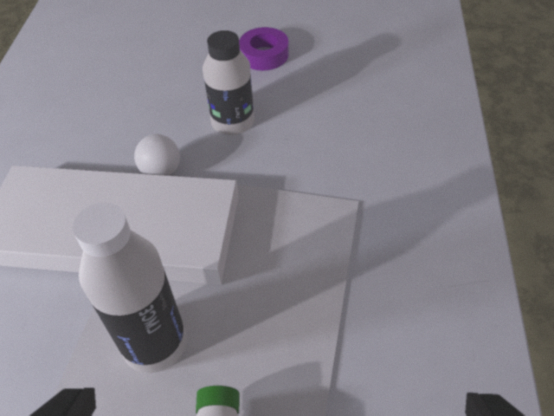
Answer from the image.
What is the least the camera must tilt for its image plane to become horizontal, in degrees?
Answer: 38
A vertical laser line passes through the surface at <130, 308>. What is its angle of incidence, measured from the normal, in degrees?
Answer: 90
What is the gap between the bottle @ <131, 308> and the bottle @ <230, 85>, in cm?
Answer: 21.1
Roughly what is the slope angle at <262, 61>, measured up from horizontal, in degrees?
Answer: 89
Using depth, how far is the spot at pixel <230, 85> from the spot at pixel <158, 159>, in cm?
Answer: 9.9
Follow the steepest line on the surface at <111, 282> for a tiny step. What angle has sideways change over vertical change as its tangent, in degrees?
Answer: 23
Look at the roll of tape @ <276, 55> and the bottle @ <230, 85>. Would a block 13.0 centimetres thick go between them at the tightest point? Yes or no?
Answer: no
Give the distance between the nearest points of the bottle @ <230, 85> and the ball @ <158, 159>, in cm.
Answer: 5.6
